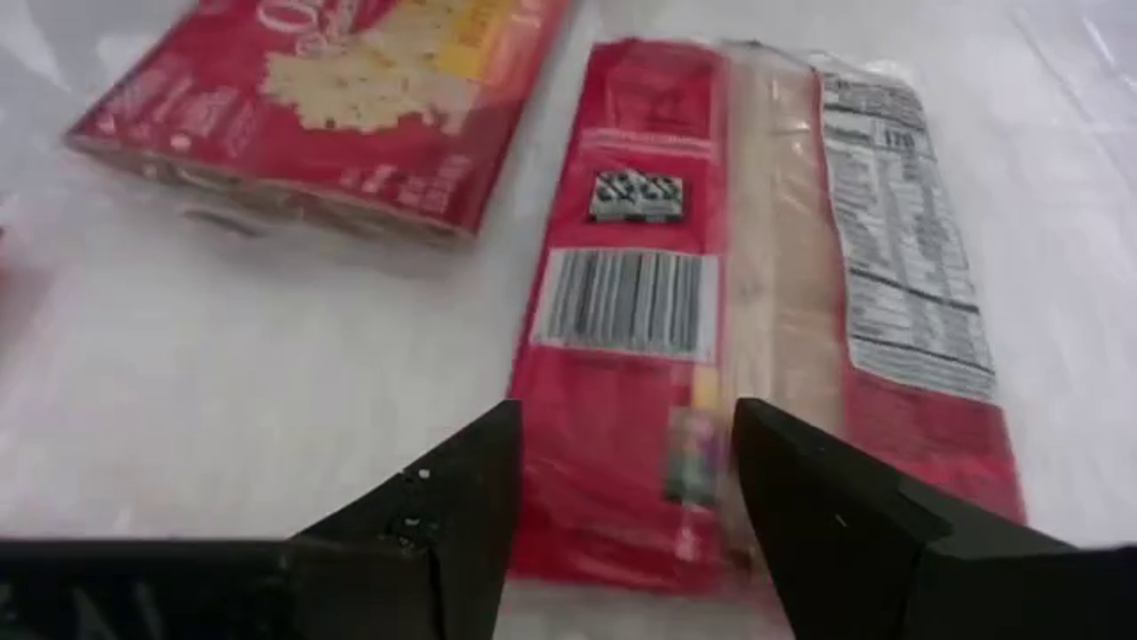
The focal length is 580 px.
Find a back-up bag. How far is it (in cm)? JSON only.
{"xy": [613, 507], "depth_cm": 9.8}
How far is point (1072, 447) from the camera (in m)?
0.12
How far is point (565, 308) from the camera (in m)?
0.12
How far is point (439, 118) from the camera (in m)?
0.14
